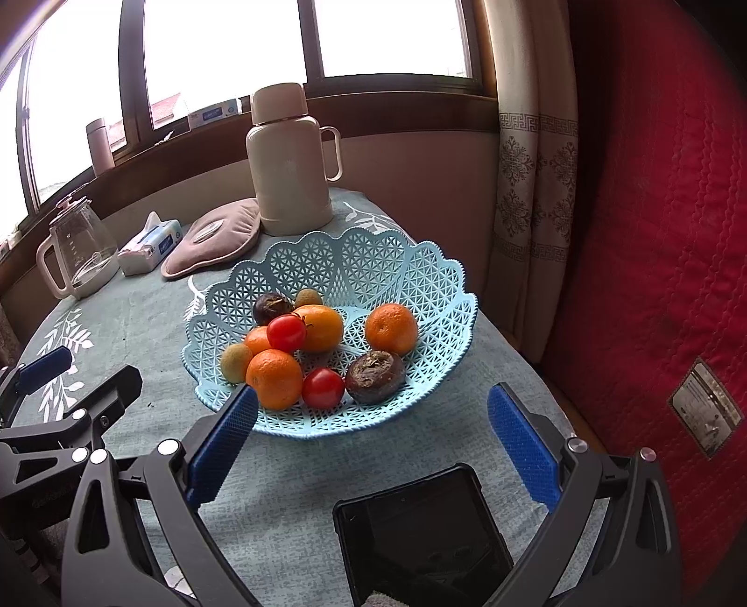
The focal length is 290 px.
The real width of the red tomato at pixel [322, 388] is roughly 2.8 centimetres.
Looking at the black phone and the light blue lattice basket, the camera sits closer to the black phone.
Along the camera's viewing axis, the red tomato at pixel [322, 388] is 17.8 centimetres out.
